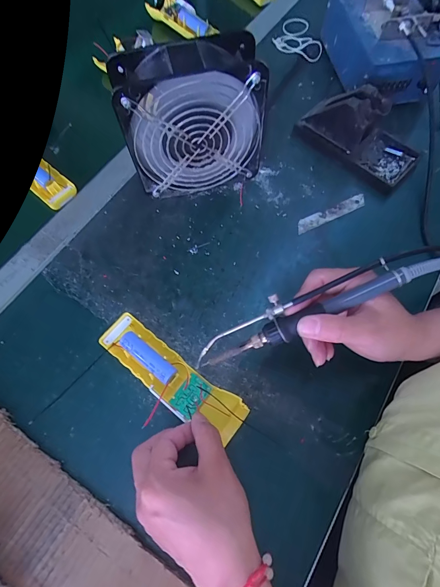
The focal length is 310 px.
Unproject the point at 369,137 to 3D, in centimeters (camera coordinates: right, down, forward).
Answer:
(19.8, -20.7, 41.5)

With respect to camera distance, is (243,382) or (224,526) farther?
(243,382)

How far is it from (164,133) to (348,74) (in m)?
0.298

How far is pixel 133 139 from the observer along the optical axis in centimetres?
31.9

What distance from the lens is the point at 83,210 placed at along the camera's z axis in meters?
0.400

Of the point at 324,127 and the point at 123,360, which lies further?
the point at 324,127

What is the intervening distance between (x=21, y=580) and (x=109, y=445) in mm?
113

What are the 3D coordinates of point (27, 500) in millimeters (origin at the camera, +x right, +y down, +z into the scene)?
(-170, 182, 275)

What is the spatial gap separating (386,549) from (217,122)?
1.229ft

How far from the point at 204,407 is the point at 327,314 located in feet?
0.453

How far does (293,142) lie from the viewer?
0.435 m

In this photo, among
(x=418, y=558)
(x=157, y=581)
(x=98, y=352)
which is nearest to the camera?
(x=418, y=558)

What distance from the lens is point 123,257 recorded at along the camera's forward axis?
37.5 cm

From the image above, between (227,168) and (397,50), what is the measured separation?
0.876ft

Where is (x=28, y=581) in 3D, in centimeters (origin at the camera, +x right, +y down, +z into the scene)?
(-15.5, 23.3, 25.3)

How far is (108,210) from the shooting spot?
15.77 inches

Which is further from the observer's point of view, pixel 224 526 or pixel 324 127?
pixel 324 127

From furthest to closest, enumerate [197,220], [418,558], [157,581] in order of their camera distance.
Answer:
[197,220]
[157,581]
[418,558]

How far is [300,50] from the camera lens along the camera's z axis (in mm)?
495

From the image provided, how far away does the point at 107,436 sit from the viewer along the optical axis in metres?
0.303

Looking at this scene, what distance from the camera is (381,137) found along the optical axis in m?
0.423

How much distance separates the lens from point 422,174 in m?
0.418

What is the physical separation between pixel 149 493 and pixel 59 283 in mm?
253
